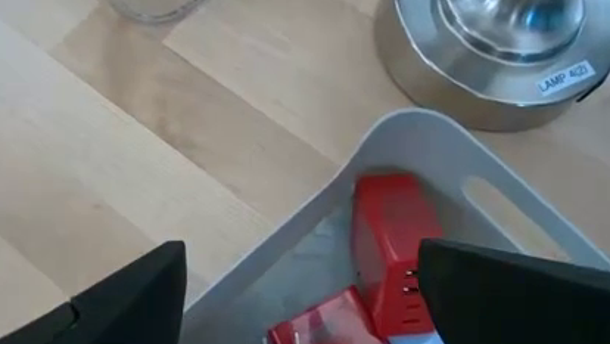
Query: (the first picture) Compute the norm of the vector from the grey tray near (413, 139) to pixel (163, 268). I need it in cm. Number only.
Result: 14
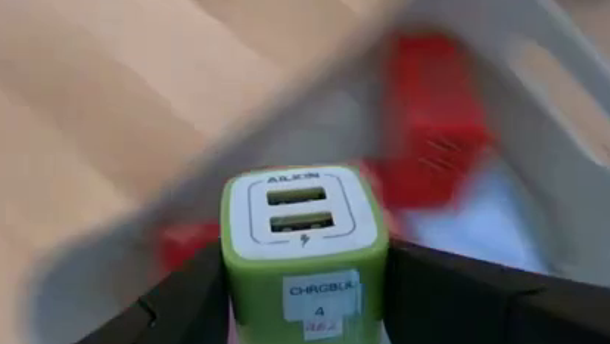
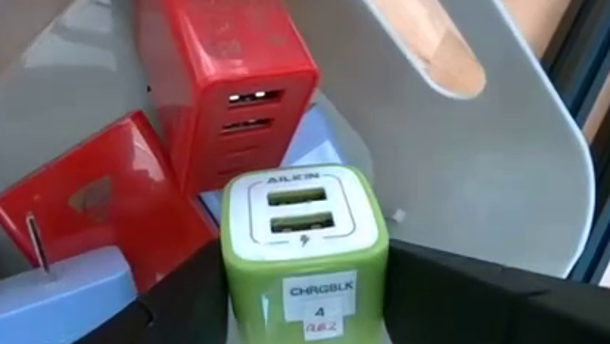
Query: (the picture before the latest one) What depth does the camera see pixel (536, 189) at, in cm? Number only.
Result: 22
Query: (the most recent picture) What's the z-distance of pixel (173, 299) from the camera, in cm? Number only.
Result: 7
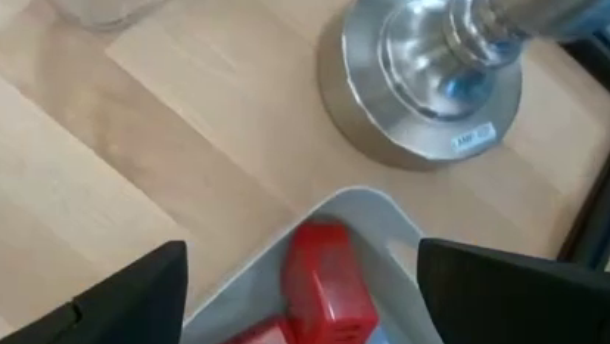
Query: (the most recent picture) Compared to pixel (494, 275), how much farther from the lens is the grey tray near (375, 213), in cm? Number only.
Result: 14
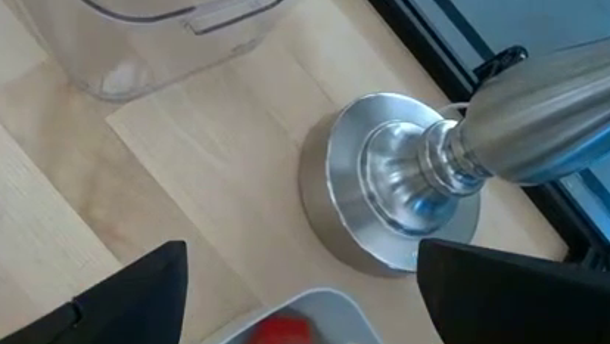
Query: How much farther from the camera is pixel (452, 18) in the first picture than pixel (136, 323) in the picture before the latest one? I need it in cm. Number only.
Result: 19
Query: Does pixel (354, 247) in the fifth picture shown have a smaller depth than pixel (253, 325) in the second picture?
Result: no
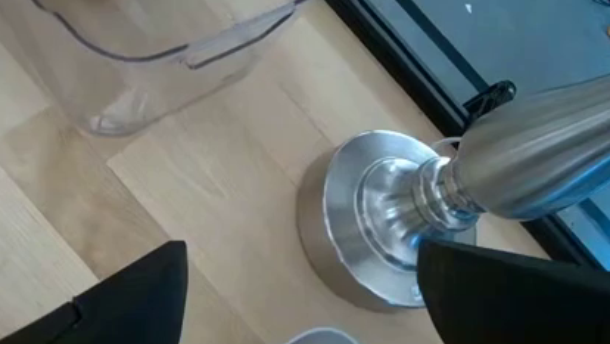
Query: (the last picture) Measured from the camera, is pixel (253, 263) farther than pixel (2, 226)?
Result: yes
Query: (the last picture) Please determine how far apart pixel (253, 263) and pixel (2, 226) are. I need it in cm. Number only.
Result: 15
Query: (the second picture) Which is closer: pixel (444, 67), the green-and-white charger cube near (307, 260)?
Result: green-and-white charger cube near (307, 260)
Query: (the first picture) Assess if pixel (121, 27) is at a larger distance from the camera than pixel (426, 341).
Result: yes
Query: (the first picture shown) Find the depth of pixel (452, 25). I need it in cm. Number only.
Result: 26
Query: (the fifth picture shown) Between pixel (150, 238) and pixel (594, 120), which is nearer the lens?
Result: pixel (594, 120)
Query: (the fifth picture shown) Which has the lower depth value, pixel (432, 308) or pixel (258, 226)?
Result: pixel (432, 308)
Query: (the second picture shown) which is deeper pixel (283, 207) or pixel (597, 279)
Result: pixel (597, 279)
